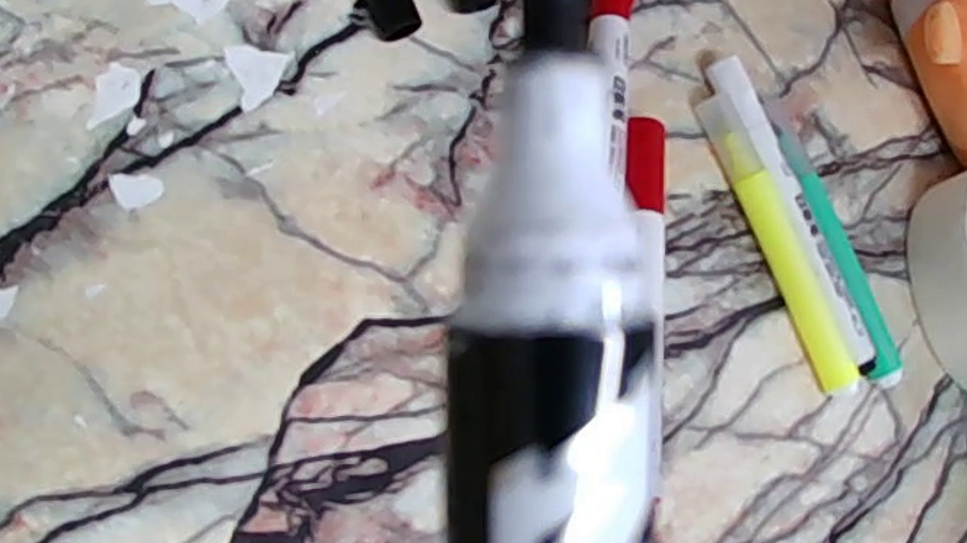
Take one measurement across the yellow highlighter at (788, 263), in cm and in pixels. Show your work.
Physical span ~ 12.8 cm
Edge pixels: (714, 97), (844, 388)
Apparent span = sqrt((844 - 714)**2 + (388 - 97)**2) = 319 px
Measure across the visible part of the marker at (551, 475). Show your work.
Physical span ~ 1.3 cm
Edge pixels: (446, 475), (646, 476)
Apparent span = sqrt((646 - 446)**2 + (476 - 475)**2) = 200 px
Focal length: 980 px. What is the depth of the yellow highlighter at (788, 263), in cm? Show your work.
Distance from the camera = focal length * physical span / apparent span = 980 * 12.8 / 319 = 39.3 cm
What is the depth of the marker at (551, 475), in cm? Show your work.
Distance from the camera = focal length * physical span / apparent span = 980 * 1.3 / 200 = 6.4 cm
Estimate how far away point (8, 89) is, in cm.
24.3
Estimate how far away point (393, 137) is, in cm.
31.0
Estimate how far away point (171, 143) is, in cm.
26.7
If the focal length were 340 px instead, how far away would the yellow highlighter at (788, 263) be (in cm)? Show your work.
Distance from the camera = focal length * physical span / apparent span = 340 * 12.8 / 319 = 13.6 cm
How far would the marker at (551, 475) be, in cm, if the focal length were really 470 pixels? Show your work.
Distance from the camera = focal length * physical span / apparent span = 470 * 1.3 / 200 = 3.1 cm
